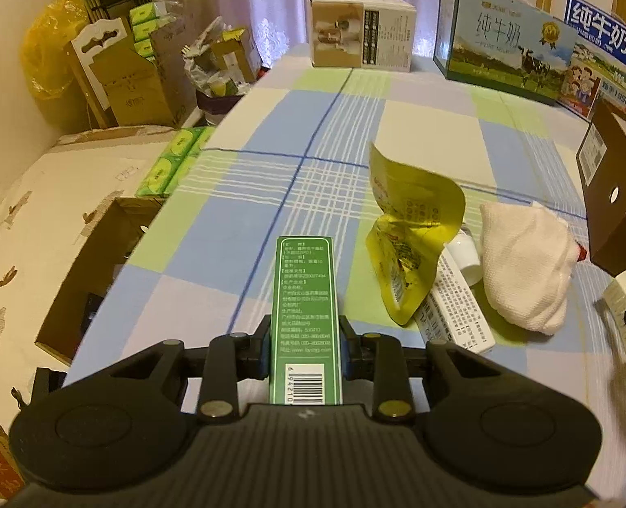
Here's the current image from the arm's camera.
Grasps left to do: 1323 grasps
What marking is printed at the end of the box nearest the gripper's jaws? A black-and-white barcode
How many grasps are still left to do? 1323 grasps
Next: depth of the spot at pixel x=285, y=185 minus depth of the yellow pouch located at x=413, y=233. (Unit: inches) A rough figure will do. Approx. 6 inches
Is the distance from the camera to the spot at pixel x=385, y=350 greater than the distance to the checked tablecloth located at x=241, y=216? No
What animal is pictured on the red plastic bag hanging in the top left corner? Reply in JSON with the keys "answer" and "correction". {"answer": null, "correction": "The plastic bag in the top left corner is yellow, not red, and no animal can be seen on it."}
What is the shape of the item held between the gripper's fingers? A long rectangular box
